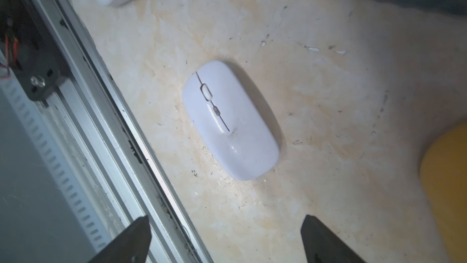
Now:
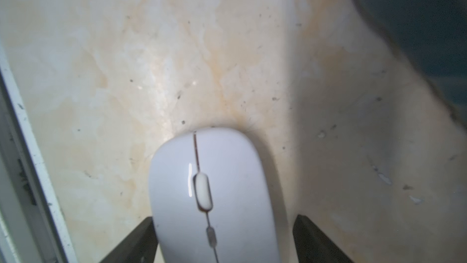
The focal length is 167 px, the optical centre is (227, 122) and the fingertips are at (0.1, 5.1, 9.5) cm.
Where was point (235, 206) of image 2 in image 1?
[224, 92]
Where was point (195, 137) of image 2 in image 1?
[198, 74]
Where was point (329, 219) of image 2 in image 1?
[291, 91]
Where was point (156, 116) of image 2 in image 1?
[179, 77]
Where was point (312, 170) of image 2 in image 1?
[267, 66]
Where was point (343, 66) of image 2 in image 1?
[257, 2]
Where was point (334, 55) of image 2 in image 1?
[250, 0]
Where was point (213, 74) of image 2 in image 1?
[197, 42]
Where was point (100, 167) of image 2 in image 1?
[163, 117]
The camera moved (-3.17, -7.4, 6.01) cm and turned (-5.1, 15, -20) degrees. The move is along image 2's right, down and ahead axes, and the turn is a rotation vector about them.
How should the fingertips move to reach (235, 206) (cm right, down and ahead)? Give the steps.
Match in image 1: (224, 92)
Lens distortion: small
With the camera's turn undone = (224, 92) rotated by (5.1, -15, 20) degrees = (193, 68)
Shift in y = 68 - 206 = -138 px
Pixels from centre = 68 - 122 = -54 px
Depth = (focal length × move down - pixels from centre × move ahead) / shift = (167 × (-7.4) - (-54) × 6.01) / (-138) = (-1235.8 - (-324.54)) / (-138) = -911.26 / (-138) = 6.6 cm
Right of the camera ≈ 0.3 cm
Down from the camera ≈ 3.1 cm
Offset = (right, down, depth) - fingertips = (0.3, 3.1, 6.6) - (0.1, 5.1, 9.5) = (0.2, -2.0, -2.9) cm
Between the fingers? no
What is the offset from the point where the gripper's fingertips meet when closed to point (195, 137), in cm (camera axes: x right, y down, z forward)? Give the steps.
Match in image 1: (198, 74)
Lens distortion: small
With the camera's turn undone = (198, 74) rotated by (5.1, -15, 20) degrees = (172, 38)
Shift in y = 38 - 137 = -99 px
Pixels from centre = 38 - 122 = -84 px
Depth = (focal length × move down - pixels from centre × move ahead) / shift = (167 × (-7.4) - (-84) × 6.01) / (-99) = (-1235.8 - (-504.84)) / (-99) = -730.96 / (-99) = 7.4 cm
Right of the camera = (x - centre x) × depth / focal length = (195 - 227) × 7.4 / 167 = -1.4 cm
Down from the camera = (y - centre y) × depth / focal length = (137 - 122) × 7.4 / 167 = 0.7 cm
Offset = (right, down, depth) - fingertips = (-1.4, 0.7, 7.4) - (0.1, 5.1, 9.5) = (-1.5, -4.4, -2.1) cm
Between the fingers? no
